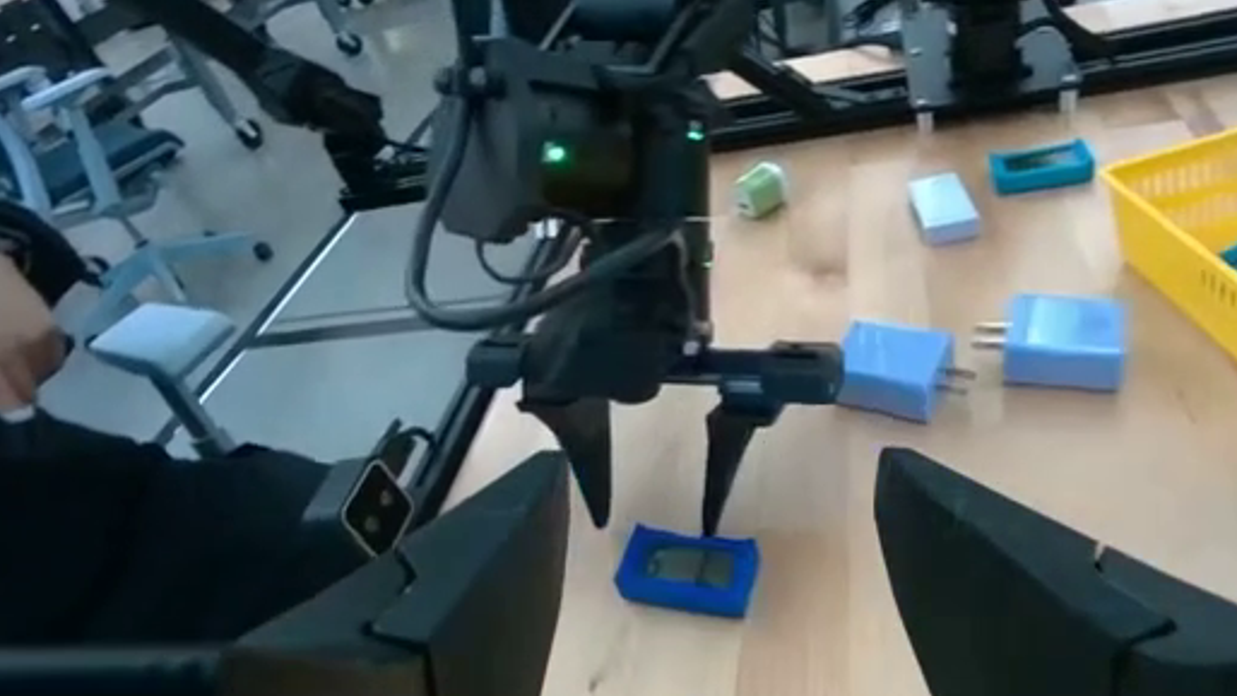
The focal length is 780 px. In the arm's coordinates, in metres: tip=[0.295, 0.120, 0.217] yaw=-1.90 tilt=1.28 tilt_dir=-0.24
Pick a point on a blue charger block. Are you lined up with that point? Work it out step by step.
Blue charger block: pixel (894, 355)
Where the gripper would land, going straight down: below the picture
Error right in the picture ≈ 0.061 m
Error up in the picture ≈ 0.255 m
Picture right, in the arm's axes = (cos(yaw), sin(yaw)) = (cos(-1.90), sin(-1.90)) = (-0.323, -0.946)
Picture up, in the arm's axes = (-sin(yaw), cos(yaw)) = (0.946, -0.323)
Move = error right × picture right + error up × picture up = 0.061 × (-0.323, -0.946) + 0.255 × (0.946, -0.323) = (0.222, -0.140) m
Goal = tip + move = (0.295, 0.120) + (0.222, -0.140) = (0.517, -0.020) m
Distance to move = √(0.222² + (-0.140)²) = 0.262 m
Lined up (within 0.02 m)? 0.262 ≥ 0.02, so no
